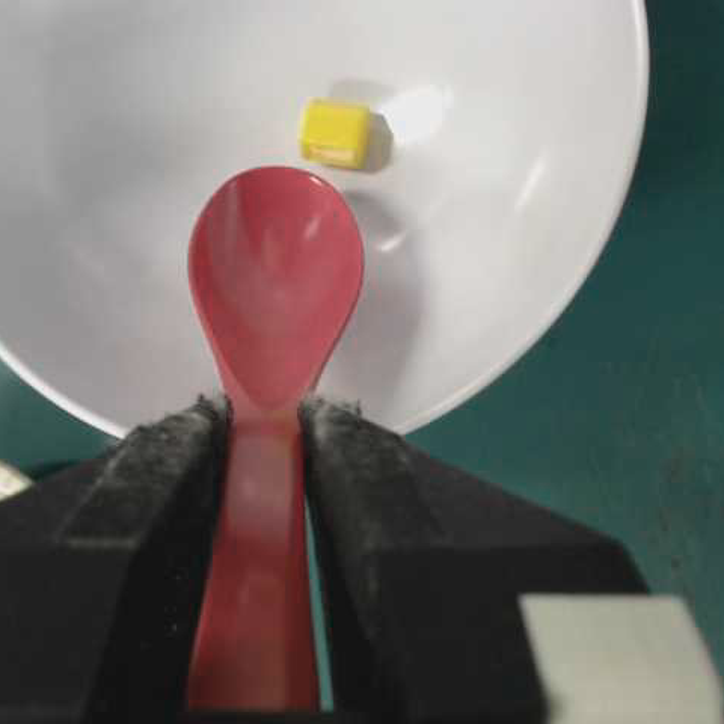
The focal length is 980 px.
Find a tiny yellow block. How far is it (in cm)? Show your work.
Location: (334, 131)
Opposite edges: (301, 129), (367, 138)
Apparent size = sqrt((367 - 301)^2 + (138 - 129)^2) = 67 px
Actual size: about 1.6 cm
Depth = focal length * actual size / apparent size = 980 * 1.6 / 67 = 23.4 cm
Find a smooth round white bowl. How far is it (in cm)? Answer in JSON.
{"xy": [71, 131], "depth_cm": 23.2}
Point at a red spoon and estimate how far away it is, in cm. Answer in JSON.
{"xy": [266, 272], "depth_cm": 18.3}
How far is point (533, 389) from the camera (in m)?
0.245
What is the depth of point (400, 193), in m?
0.238
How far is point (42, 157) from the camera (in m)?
0.227
